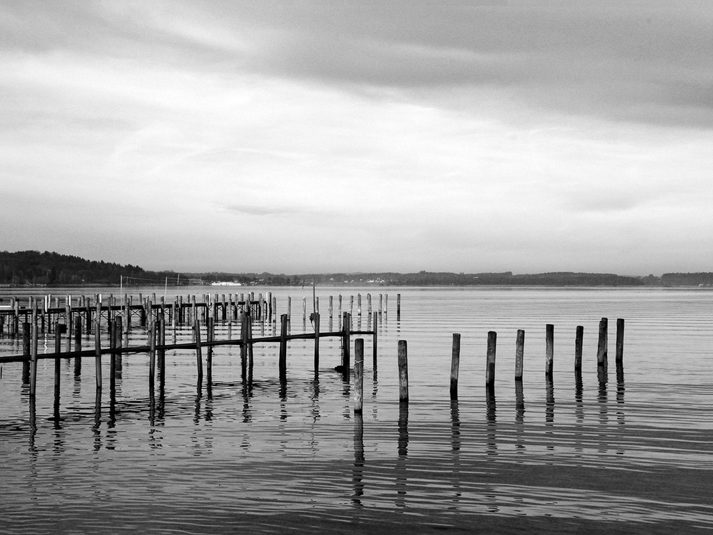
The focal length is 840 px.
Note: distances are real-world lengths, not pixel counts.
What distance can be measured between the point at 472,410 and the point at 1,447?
1090cm

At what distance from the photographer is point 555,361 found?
33781 millimetres

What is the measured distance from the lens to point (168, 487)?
45.1ft

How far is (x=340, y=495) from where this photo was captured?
1324 cm

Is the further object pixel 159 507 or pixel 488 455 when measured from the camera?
pixel 488 455

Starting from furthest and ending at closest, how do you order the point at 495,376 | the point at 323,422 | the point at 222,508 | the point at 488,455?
the point at 495,376, the point at 323,422, the point at 488,455, the point at 222,508

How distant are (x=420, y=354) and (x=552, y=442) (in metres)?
19.7

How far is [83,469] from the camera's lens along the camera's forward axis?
48.9 ft

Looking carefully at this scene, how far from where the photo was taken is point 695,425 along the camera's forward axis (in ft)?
61.5

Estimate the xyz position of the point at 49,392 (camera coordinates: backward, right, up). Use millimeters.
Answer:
(-25281, -9199, -3749)

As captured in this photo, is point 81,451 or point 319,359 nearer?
point 81,451

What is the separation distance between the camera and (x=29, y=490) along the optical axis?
532 inches

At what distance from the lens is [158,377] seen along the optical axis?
95.1 feet

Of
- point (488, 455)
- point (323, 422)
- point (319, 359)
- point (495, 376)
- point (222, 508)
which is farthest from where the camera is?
point (319, 359)

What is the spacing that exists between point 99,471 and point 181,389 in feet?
37.2

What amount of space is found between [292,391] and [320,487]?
1165cm

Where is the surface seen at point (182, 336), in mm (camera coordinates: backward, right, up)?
(-49625, -10227, -4038)

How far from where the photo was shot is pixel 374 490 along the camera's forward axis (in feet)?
44.2

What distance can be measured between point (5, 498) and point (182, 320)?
5243 centimetres

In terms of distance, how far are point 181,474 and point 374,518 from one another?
4151 mm

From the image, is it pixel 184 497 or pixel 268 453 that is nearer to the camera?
pixel 184 497

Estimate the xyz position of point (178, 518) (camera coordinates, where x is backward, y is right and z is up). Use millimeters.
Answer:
(-12062, -2546, -3592)

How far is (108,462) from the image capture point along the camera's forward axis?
1551 centimetres
